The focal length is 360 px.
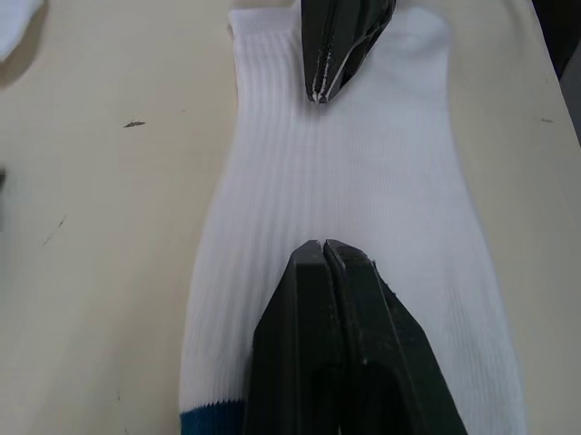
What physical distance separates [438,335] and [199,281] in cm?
6.1

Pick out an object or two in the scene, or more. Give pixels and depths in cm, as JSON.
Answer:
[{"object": "flat white ribbed sock", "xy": [345, 190], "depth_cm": 11.0}]

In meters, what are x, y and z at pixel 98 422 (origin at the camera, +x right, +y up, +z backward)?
(-0.044, -0.048, -0.082)

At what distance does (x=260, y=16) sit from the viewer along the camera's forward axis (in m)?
0.167

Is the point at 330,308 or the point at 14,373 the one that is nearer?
the point at 330,308

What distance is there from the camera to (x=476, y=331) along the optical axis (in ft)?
0.285

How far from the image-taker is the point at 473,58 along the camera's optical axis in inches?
6.07

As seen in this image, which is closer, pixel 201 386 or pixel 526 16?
pixel 201 386

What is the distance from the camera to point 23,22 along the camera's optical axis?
7.02 inches

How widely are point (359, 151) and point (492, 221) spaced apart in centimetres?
4.6

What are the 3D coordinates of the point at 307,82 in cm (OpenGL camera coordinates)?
(0.6, 4.6, -12.2)

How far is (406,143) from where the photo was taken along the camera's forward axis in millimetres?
122

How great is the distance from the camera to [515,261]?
0.099m

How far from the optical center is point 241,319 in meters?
0.087

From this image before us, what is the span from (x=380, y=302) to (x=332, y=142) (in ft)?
0.226

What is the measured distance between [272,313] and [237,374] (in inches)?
0.91

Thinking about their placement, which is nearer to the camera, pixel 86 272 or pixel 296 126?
pixel 86 272

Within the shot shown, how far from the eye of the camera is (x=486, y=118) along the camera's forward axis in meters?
0.134
